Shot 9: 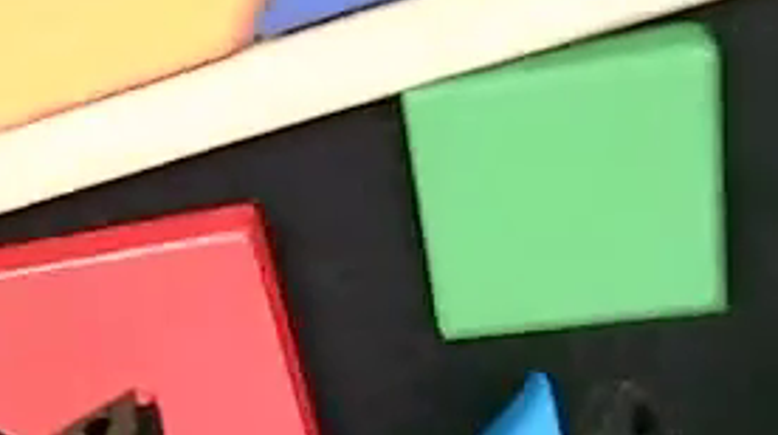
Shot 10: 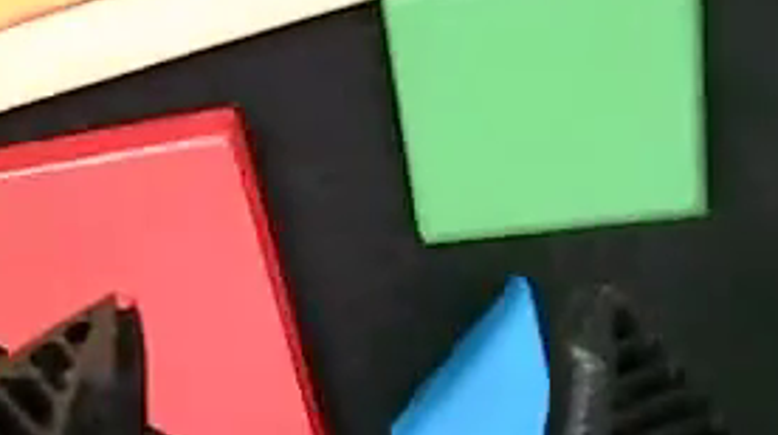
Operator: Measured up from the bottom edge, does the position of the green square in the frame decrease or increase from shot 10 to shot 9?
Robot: decrease
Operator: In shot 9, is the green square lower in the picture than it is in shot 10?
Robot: yes
